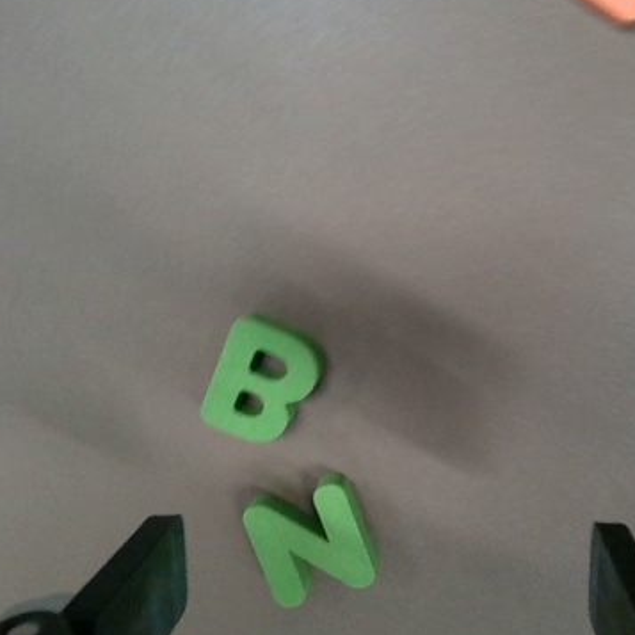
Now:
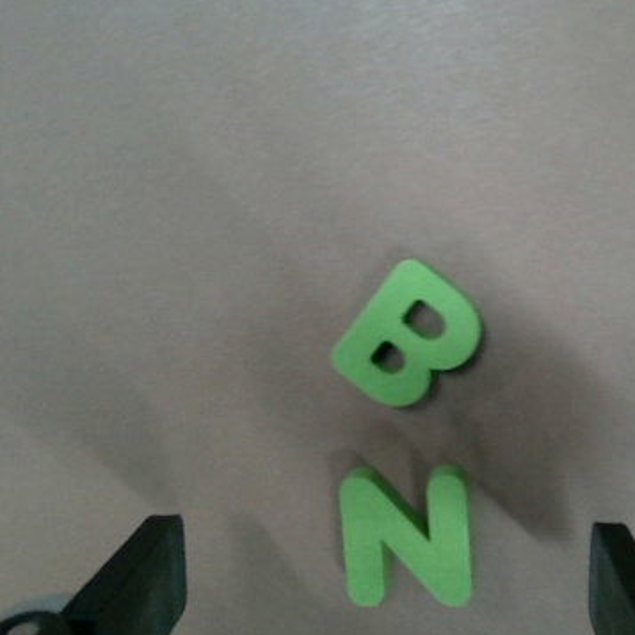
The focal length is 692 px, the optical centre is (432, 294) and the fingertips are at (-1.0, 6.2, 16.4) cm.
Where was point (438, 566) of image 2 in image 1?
[341, 559]
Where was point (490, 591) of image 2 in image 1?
[395, 564]
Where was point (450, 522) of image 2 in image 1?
[340, 522]
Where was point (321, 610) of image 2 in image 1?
[259, 618]
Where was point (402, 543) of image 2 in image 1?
[307, 548]
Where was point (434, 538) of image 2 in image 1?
[331, 538]
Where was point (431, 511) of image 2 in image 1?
[322, 518]
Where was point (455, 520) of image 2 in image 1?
[343, 519]
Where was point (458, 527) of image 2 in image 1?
[347, 524]
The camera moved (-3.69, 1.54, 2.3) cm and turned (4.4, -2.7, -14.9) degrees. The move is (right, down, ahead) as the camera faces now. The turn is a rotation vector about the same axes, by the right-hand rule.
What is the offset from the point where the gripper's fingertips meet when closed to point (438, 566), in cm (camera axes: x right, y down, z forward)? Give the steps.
Match in image 1: (341, 559)
Lens distortion: small
Corrected for the turn = (341, 559) rotated by (-4.4, 2.7, 14.9) degrees = (298, 590)
Parallax in x = 298 - 438 = -140 px
Pixels from centre = 298 - 432 = -134 px
Depth = (focal length * move right - pixels from centre * move ahead) / parallax = (692 * (-3.69) - (-134) * 2.3) / (-140) = (-2553.48 - (-308.2)) / (-140) = -2245.28 / (-140) = 16.0 cm
Right of the camera = (x - centre x) * depth / focal length = (438 - 432) * 16.0 / 692 = 0.1 cm
Down from the camera = (y - centre y) * depth / focal length = (566 - 294) * 16.0 / 692 = 6.3 cm
Offset = (right, down, depth) - fingertips = (0.1, 6.3, 16.0) - (-1.0, 6.2, 16.4) = (1.1, 0.1, -0.4) cm
Is that point where the fingertips would close? yes
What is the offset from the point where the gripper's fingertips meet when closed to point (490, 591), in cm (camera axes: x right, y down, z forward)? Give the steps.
Match in image 1: (395, 564)
Lens distortion: small
Corrected for the turn = (395, 564) rotated by (-4.4, 2.7, 14.9) degrees = (349, 610)
Parallax in x = 349 - 490 = -141 px
Pixels from centre = 349 - 432 = -83 px
Depth = (focal length * move right - pixels from centre * move ahead) / parallax = (692 * (-3.69) - (-83) * 2.3) / (-141) = (-2553.48 - (-190.9)) / (-141) = -2362.58 / (-141) = 16.8 cm
Right of the camera = (x - centre x) * depth / focal length = (490 - 432) * 16.8 / 692 = 1.4 cm
Down from the camera = (y - centre y) * depth / focal length = (591 - 294) * 16.8 / 692 = 7.2 cm
Offset = (right, down, depth) - fingertips = (1.4, 7.2, 16.8) - (-1.0, 6.2, 16.4) = (2.4, 1.0, 0.4) cm
Is that point where the fingertips would close? maybe
